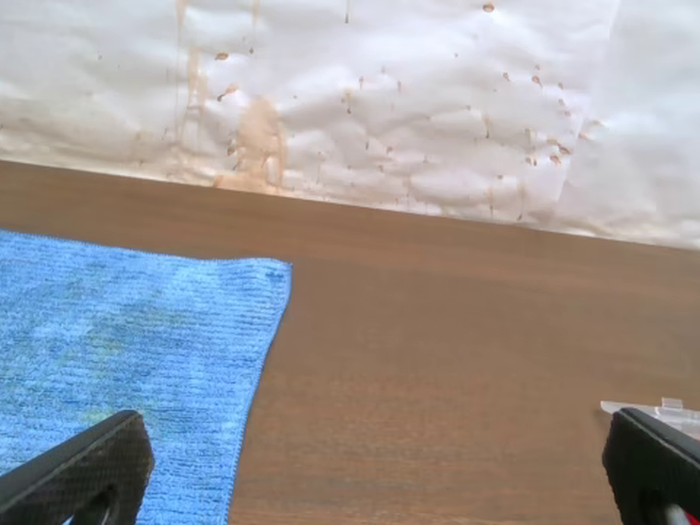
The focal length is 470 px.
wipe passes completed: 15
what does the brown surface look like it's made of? It looks like wood or a wood-grain laminate.
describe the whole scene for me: A blue ribbed cloth with some faint stains lies on the left of a brown wood-look surface. Behind it is a white, wrinkled sheet-like backing with brown drips and splatters. Two dark gripper fingers show at the bottom corners, with a clear plastic-looking piece near the right one.
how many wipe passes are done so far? 15 passes
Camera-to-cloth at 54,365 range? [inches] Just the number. 12.7
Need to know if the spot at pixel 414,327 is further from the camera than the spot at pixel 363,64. No.
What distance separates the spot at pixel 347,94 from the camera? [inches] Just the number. 22.2
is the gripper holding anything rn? No, the fingers are wide apart with nothing gripped between them.
